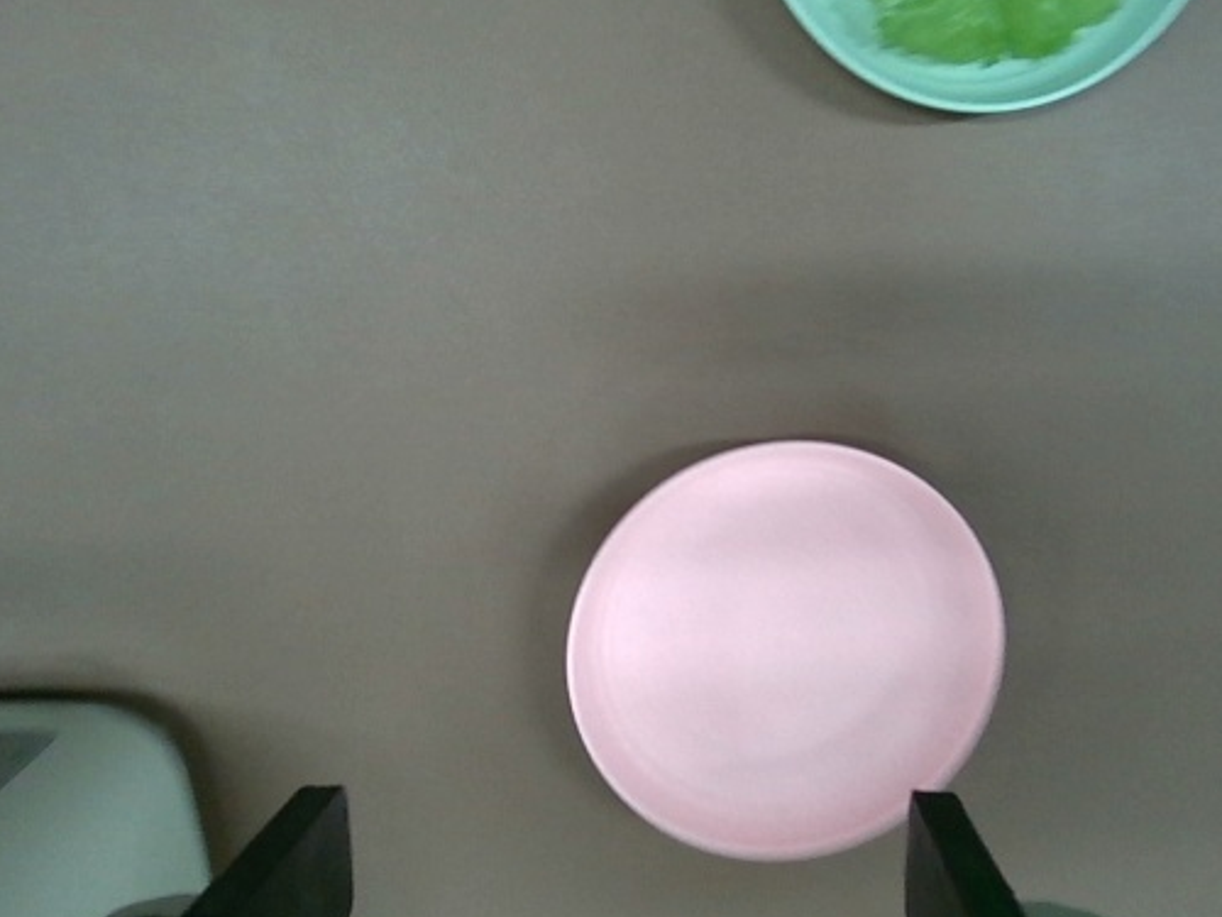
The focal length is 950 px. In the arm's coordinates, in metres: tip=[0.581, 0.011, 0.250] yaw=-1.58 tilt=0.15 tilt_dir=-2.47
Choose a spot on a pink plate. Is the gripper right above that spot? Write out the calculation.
Pink plate: at (788, 646)
Going straight down, the gripper lands at: (609, 509)
Error right in the image ≈ 0.082 m
Error up in the image ≈ -0.070 m
Image right, in the arm's axes = (cos(yaw), sin(yaw)) = (cos(-1.58), sin(-1.58)) = (-0.009, -1.000)
Image up, in the arm's axes = (-sin(yaw), cos(yaw)) = (1.000, -0.009)
Move = error right · image right + error up · image up = 0.082 · (-0.009, -1.000) + (-0.070) · (1.000, -0.009) = (-0.071, -0.081) m
Target = tip + move = (0.581, 0.011) + (-0.071, -0.081) = (0.510, -0.070) m
Distance to move = √((-0.071)² + (-0.081)²) = 0.108 m
Lined up (within 0.02 m)? 0.108 ≥ 0.02, so no
